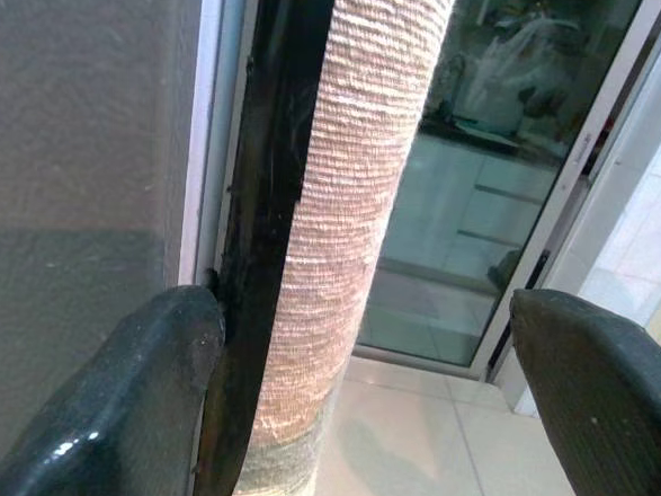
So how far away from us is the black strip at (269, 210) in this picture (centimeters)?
8.6 centimeters
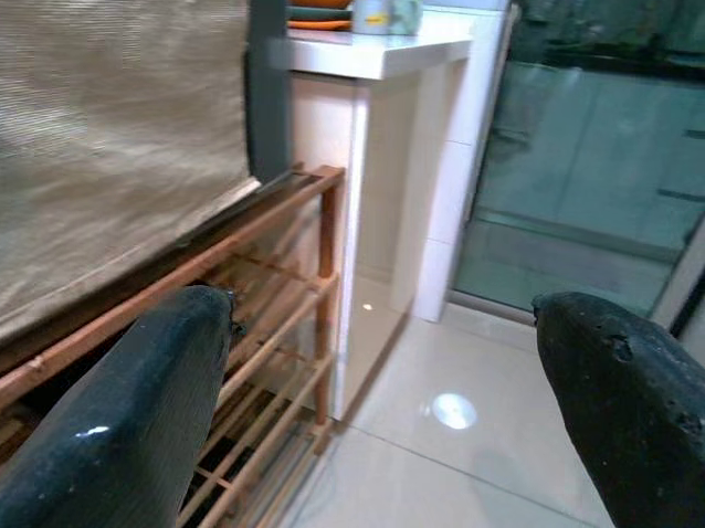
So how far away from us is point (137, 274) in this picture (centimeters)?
37.3 centimeters
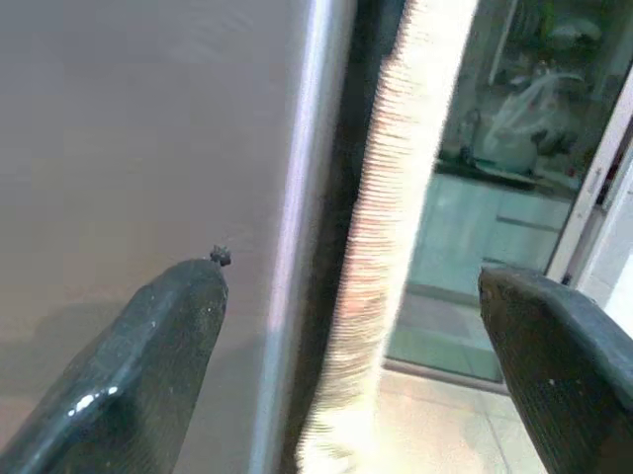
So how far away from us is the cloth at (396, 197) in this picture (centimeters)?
13.5 centimeters
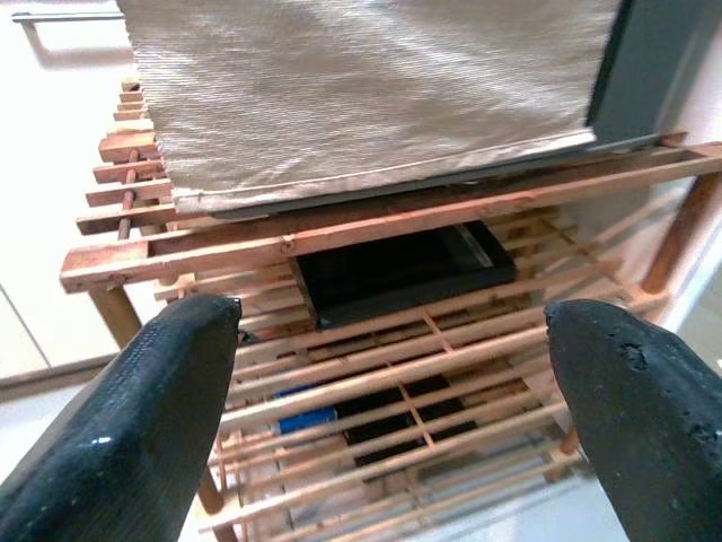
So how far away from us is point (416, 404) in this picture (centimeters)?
62.6 centimeters
